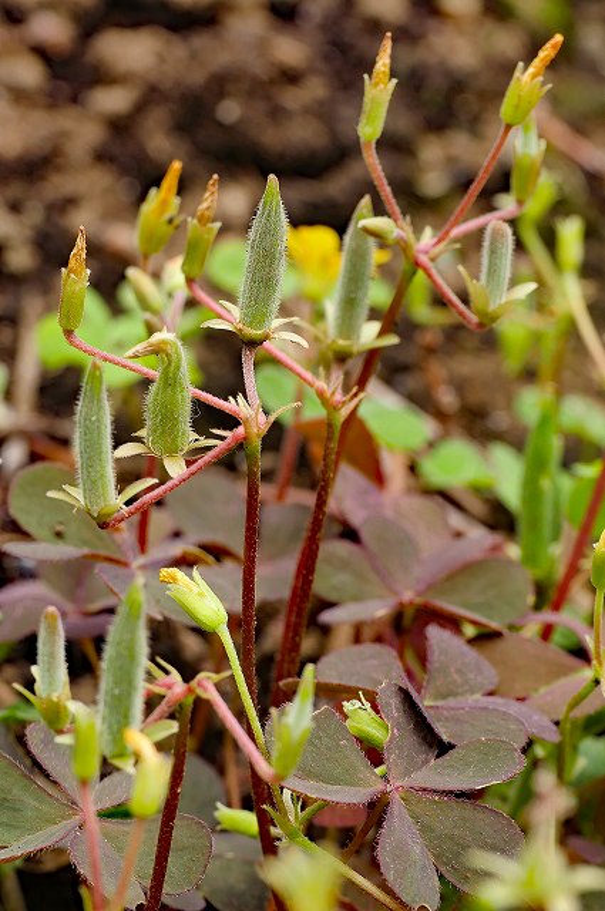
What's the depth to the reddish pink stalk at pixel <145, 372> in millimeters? 129mm.
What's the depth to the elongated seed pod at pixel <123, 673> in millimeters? 115mm.
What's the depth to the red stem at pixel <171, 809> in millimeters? 125mm.
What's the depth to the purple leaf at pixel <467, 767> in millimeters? 130mm.
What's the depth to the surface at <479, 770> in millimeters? 129mm.
